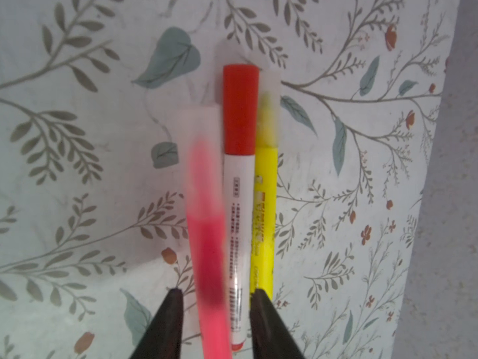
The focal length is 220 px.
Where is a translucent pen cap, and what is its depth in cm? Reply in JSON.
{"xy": [266, 136], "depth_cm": 11.3}
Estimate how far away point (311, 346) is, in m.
0.189
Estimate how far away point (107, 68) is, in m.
0.086
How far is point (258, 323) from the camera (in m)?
0.075
